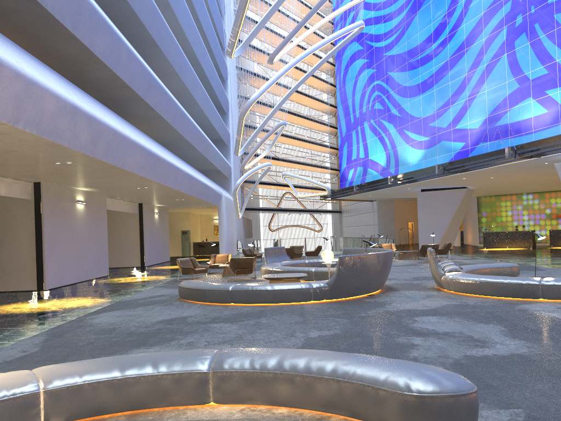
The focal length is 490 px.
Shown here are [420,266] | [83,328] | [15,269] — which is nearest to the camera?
[83,328]

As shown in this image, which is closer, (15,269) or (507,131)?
(15,269)

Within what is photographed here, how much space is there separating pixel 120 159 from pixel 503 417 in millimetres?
11413

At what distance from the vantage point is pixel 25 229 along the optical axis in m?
15.4

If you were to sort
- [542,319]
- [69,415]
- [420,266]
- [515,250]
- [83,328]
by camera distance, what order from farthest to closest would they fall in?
[515,250] → [420,266] → [83,328] → [542,319] → [69,415]

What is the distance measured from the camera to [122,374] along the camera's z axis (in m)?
4.13

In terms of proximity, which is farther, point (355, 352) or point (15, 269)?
point (15, 269)

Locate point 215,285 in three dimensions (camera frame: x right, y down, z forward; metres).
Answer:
(-1.43, 1.30, 10.73)

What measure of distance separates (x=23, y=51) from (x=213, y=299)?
19.6 feet

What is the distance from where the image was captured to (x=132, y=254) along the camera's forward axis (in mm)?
26168

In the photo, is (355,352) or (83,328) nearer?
(355,352)

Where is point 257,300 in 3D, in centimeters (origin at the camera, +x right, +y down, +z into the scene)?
(-49, 154, 1022)

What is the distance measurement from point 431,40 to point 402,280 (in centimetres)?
1923

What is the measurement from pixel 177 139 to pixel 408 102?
14.6 metres

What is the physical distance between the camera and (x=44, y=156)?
10968mm

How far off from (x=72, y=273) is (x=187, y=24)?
12749 millimetres

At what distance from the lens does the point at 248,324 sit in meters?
8.17

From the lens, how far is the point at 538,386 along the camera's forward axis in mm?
4498

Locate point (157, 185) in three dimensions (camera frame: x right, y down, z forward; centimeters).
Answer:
(-455, -153, 1795)

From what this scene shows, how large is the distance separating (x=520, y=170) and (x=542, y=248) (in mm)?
8277

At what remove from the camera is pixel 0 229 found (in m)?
15.4

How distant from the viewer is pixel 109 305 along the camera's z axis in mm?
11170

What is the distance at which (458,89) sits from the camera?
25737 millimetres
